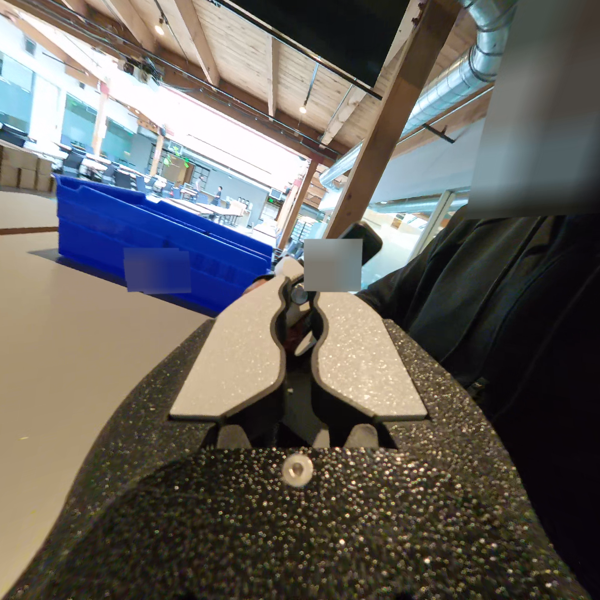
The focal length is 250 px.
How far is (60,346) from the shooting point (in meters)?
0.21

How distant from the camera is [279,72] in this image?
3983 millimetres

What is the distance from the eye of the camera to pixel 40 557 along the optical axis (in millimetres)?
42

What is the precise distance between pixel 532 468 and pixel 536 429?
0.03 m

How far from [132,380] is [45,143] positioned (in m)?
7.08

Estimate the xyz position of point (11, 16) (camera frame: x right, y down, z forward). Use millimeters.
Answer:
(-5249, -5147, 4573)

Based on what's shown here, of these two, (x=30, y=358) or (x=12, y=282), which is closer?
(x=30, y=358)

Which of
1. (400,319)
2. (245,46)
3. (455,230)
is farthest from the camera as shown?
(245,46)

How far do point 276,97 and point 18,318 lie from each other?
5.93m

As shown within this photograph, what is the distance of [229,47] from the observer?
3911 mm

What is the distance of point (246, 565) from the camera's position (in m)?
0.04

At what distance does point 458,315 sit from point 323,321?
0.26 metres

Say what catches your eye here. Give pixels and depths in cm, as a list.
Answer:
- beige table (81,341): 22.0 cm
- blue plastic bin (146,233): 33.7 cm

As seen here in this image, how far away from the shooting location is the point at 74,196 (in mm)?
314

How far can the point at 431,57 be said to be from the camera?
1507 millimetres

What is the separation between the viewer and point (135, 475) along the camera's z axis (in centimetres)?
5.2

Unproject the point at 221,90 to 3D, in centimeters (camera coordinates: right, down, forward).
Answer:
(-144.6, -385.4, 463.0)

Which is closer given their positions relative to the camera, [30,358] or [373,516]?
[373,516]
